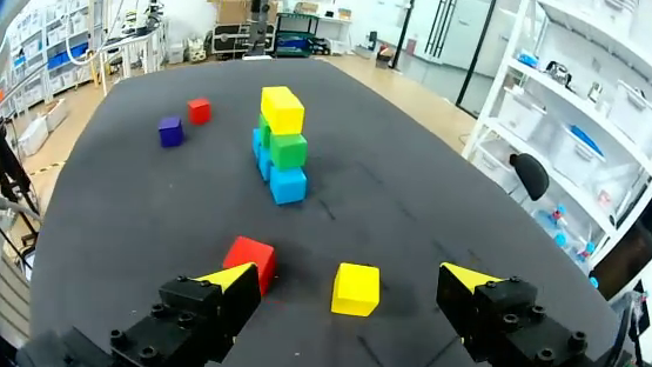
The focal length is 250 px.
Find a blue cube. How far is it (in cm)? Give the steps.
Position in the image: (288, 182)
Endpoints: (287, 169), (287, 202)
Size in pixels = 202 - 169 = 33 px
Actual size ~ 3.4 cm
Depth = focal length * actual size / size in pixels = 250 * 3.4 / 33 = 25.8 cm
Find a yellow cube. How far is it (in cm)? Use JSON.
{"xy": [356, 281], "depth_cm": 16.7}
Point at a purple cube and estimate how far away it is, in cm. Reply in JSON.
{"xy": [170, 128], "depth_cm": 25.8}
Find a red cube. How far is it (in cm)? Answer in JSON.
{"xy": [247, 249], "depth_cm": 16.5}
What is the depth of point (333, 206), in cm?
26.3
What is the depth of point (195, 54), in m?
2.73
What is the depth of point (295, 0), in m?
3.45
